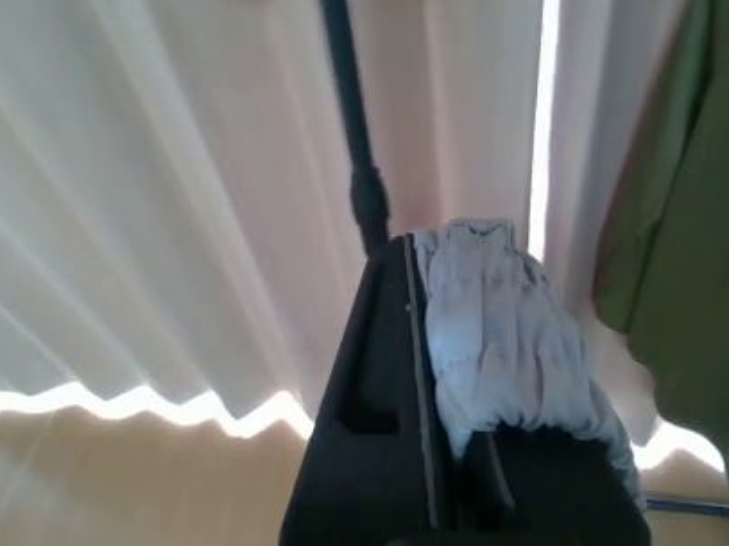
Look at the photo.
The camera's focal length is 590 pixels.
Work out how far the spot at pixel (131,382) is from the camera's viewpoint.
133.3 cm
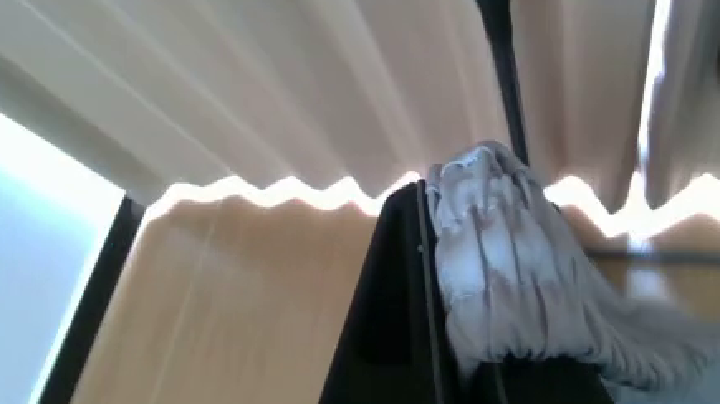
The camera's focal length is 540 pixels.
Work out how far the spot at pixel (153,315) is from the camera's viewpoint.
156.8 cm
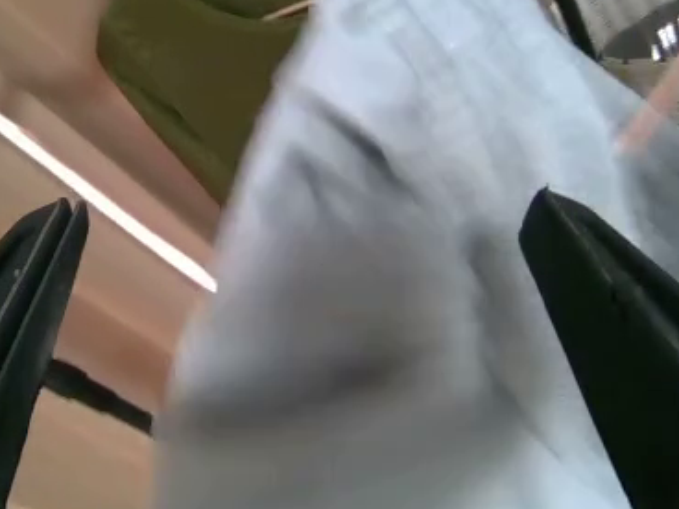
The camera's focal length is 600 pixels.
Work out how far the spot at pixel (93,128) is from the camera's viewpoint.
64.2 cm
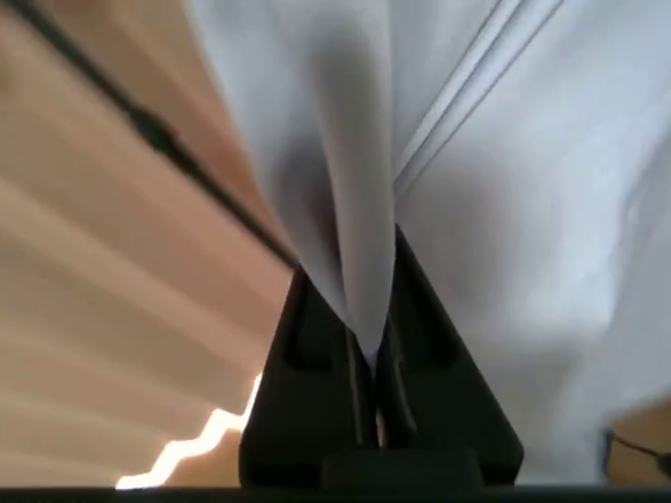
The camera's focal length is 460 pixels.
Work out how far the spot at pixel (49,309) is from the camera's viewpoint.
81.8 cm
